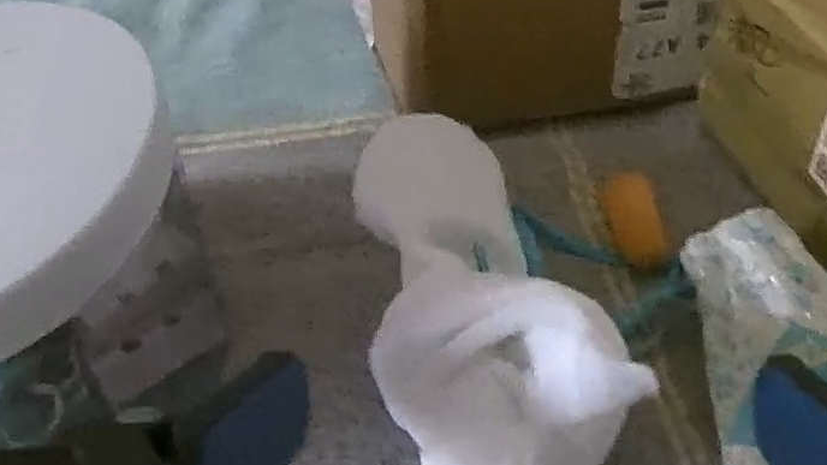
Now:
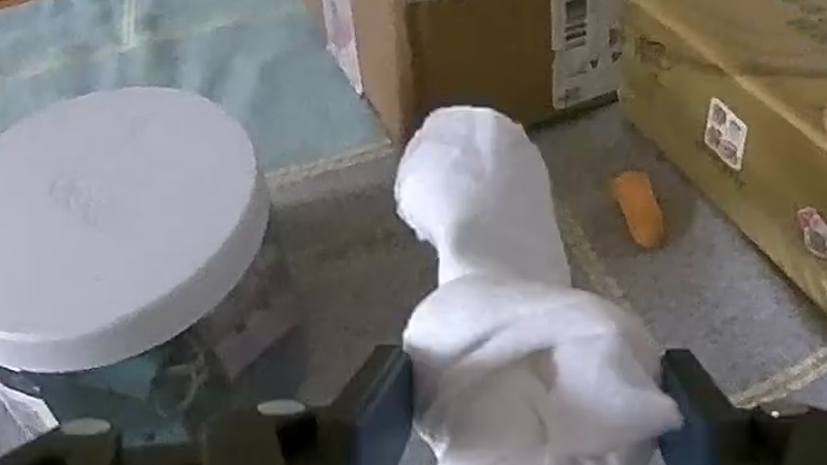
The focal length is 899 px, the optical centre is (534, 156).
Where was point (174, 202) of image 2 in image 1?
[27, 171]
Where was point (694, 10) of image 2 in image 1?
out of view
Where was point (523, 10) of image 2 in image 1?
out of view
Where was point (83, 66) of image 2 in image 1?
out of view
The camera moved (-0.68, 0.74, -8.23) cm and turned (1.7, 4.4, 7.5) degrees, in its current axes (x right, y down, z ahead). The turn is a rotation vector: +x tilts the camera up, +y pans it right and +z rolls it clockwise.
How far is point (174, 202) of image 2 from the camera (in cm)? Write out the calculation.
Match in image 1: (27, 171)
Lens distortion: too large to triangulate
Depth ≈ 21.3 cm
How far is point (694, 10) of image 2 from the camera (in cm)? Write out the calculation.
Match in image 1: out of view, so can't triangulate
Depth ≈ 30.4 cm
